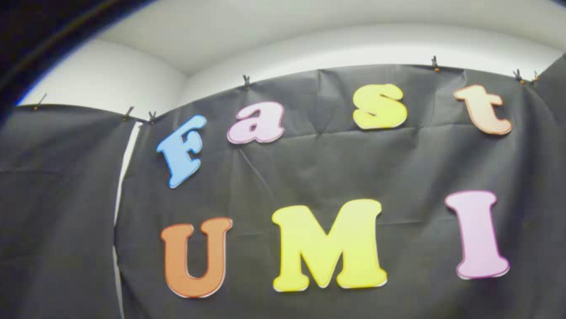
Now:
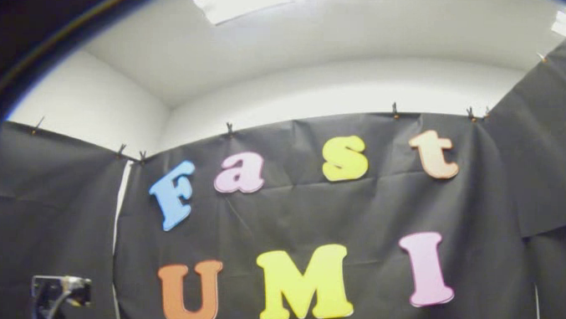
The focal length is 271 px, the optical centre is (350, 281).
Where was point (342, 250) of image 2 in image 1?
[375, 206]
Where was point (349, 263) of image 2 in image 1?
[383, 222]
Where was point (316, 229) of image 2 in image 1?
[344, 182]
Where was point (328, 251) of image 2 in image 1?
[359, 207]
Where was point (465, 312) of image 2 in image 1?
[518, 290]
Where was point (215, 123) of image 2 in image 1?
[232, 81]
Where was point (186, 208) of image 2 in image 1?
[195, 163]
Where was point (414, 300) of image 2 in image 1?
[461, 271]
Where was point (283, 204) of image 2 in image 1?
[306, 154]
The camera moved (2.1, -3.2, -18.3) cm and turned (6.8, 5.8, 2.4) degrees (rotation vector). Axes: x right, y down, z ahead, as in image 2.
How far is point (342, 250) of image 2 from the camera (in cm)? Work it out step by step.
Same point in image 1: (375, 206)
Lens distortion: too large to triangulate
Estimated depth: about 104.6 cm
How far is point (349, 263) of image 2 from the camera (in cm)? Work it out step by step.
Same point in image 1: (383, 222)
Lens distortion: too large to triangulate
Estimated depth: about 103.9 cm
